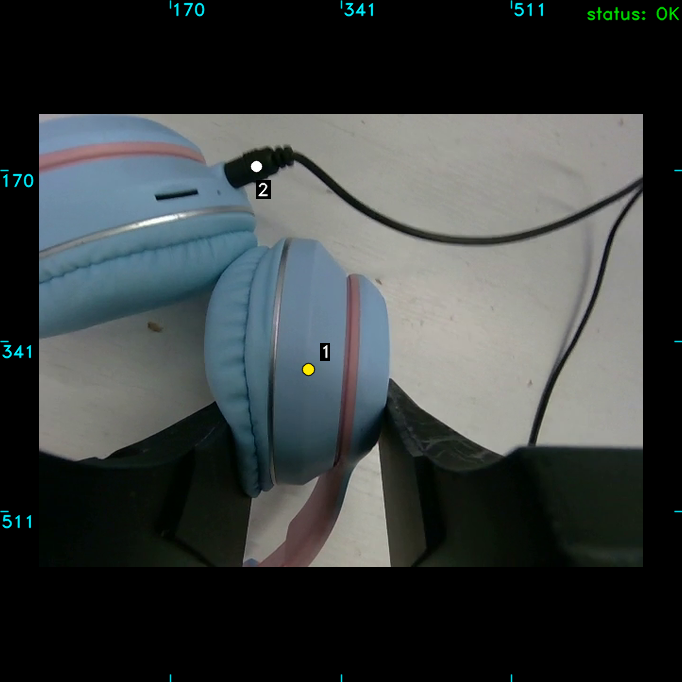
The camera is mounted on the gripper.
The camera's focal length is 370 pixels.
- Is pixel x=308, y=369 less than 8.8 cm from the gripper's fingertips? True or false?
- True.
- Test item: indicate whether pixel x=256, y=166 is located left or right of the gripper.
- To bring the tool in line with pixel x=256, y=166, nudge it left.
